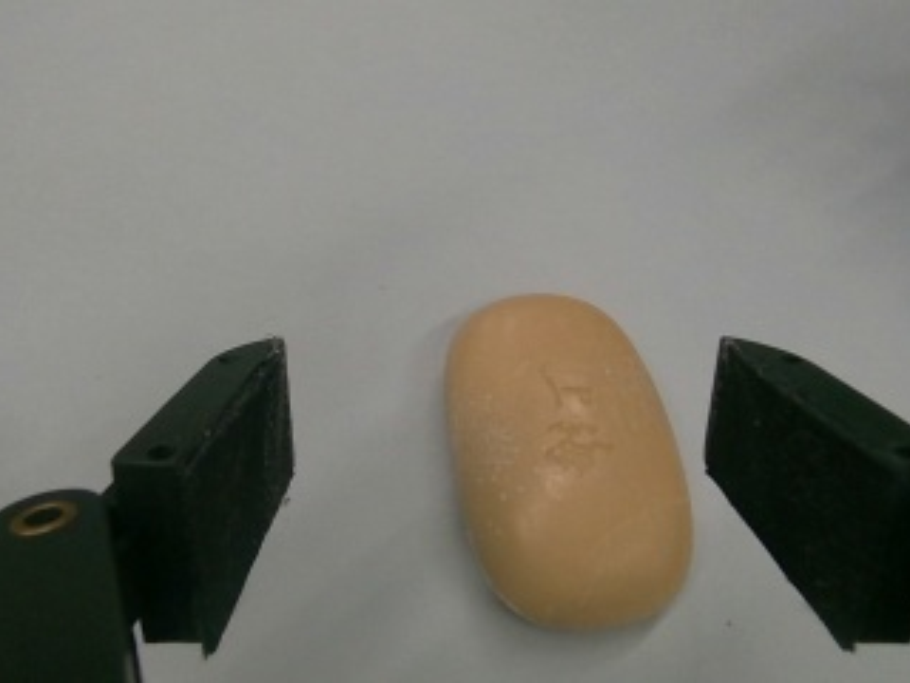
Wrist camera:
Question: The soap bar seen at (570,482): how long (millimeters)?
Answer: 88 millimeters

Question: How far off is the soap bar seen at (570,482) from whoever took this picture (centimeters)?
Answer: 14.5 centimeters

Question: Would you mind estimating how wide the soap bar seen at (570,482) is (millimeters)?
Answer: 54 millimeters

